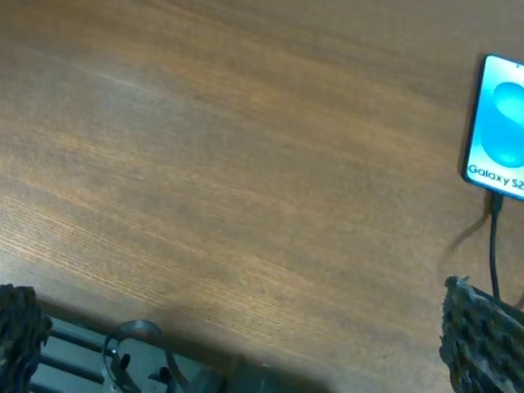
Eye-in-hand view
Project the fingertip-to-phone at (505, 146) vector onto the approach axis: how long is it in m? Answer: 0.325 meters more.
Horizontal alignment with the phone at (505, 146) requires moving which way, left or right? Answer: Should be right.
